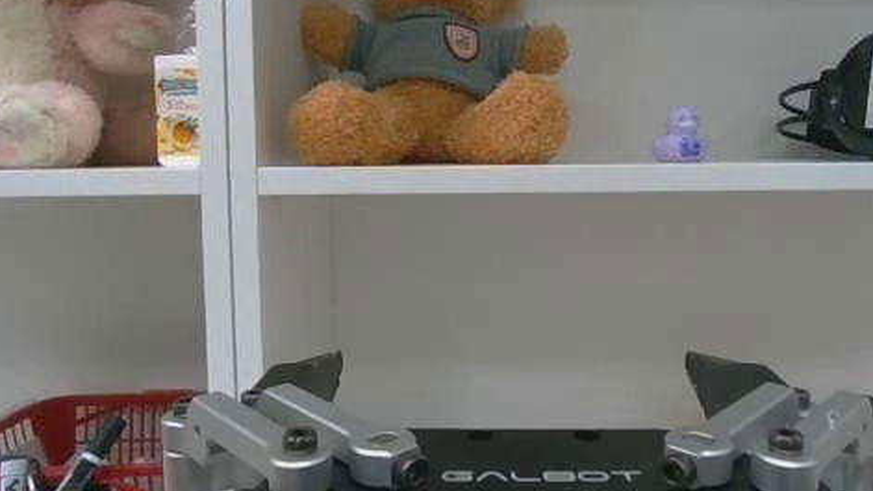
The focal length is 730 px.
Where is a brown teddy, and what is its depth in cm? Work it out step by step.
Location: (455, 91)
Edge pixels: (305, 47), (567, 44)
Size in the image = sqrt((567 - 305)**2 + (47 - 44)**2) = 262 px
Physical size ~ 22.1 cm
Depth = focal length * physical size / size in the image = 730 * 22.1 / 262 = 61.6 cm
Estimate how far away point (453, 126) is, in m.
0.57
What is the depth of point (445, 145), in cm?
58.6
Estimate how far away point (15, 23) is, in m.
0.59
